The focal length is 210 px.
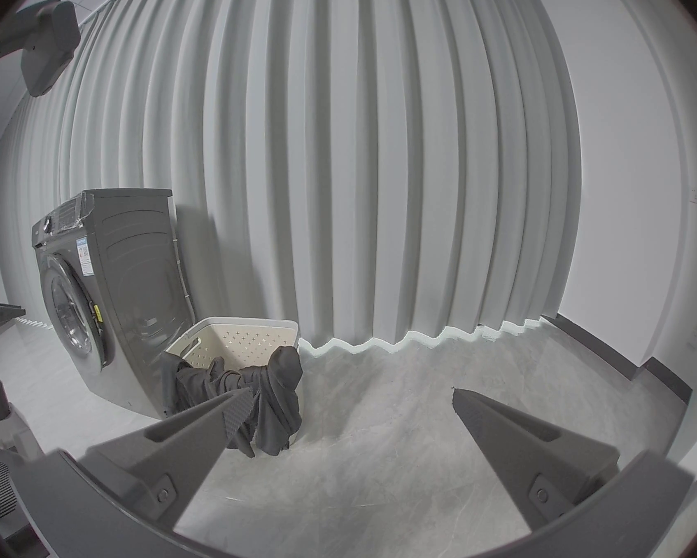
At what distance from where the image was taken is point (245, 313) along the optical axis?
1.029m

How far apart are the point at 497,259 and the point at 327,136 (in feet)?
3.466

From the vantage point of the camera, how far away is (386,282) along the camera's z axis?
1.031 meters

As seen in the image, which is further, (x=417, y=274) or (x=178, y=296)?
(x=417, y=274)

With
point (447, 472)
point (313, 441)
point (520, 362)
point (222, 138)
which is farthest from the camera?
point (520, 362)

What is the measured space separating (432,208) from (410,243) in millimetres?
207

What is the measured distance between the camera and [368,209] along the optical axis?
919 millimetres

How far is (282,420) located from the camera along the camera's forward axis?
1.460ft

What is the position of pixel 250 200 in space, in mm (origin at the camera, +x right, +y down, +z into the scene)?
(-456, -364, 912)

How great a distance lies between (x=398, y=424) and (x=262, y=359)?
1.807ft

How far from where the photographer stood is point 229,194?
0.859 meters

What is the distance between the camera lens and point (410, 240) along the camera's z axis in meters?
0.956

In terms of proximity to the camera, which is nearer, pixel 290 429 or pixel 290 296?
pixel 290 429

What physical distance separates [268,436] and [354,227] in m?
0.803

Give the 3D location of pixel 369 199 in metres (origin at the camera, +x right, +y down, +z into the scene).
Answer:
(0.094, -0.349, 0.912)

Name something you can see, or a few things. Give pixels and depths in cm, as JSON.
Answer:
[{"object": "floor", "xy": [412, 428], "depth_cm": 63.6}]

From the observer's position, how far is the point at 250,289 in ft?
3.389

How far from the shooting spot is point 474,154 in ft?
2.856
